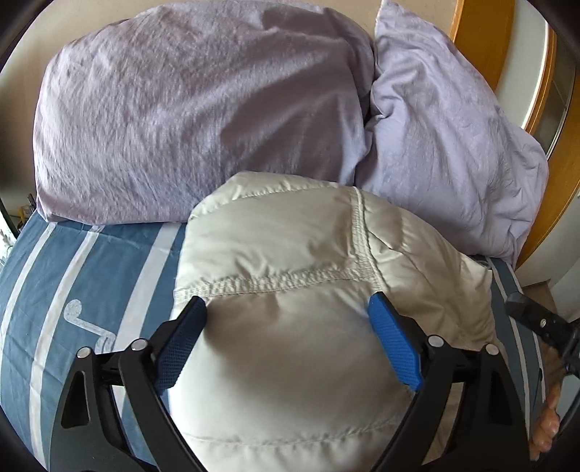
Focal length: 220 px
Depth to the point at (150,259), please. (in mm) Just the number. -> 242
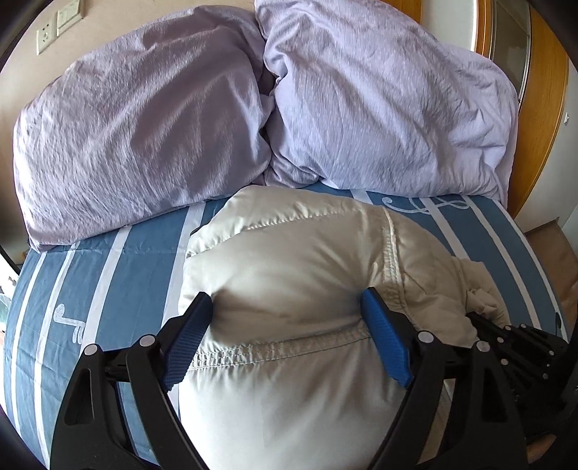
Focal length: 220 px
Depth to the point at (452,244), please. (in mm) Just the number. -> 277
